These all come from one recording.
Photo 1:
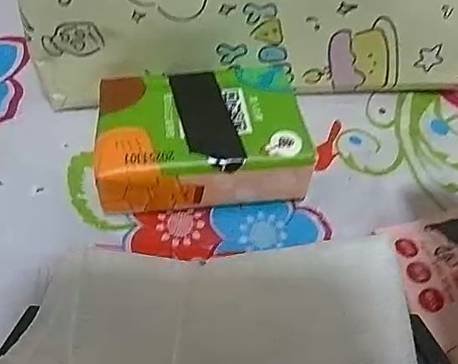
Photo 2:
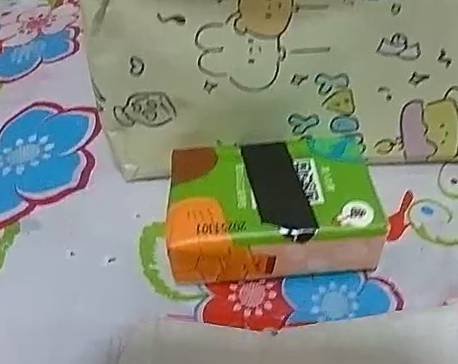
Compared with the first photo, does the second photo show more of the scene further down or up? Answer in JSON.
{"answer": "up"}
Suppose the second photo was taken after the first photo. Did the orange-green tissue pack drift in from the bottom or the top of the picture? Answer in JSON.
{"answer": "the top"}
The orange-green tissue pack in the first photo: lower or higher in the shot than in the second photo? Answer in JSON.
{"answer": "higher"}
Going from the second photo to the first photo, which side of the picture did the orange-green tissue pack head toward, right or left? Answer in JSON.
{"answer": "left"}
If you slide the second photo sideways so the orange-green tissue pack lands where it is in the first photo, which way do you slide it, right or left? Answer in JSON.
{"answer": "left"}
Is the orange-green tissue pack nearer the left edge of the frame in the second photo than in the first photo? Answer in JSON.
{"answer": "no"}
